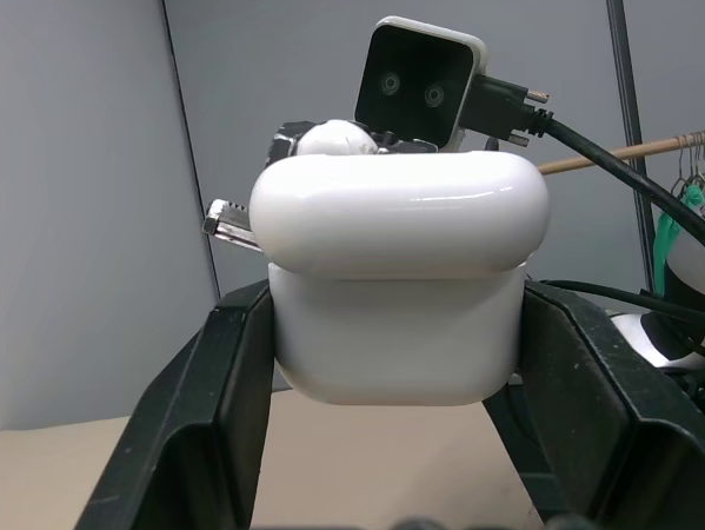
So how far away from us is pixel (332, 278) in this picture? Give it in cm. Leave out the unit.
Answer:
8.0
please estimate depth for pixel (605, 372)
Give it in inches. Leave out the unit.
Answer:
2.5
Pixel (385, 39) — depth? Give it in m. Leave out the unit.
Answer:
0.175
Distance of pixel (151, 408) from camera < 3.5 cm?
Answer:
no
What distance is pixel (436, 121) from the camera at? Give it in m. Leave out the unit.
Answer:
0.178
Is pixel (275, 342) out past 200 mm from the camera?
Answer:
no
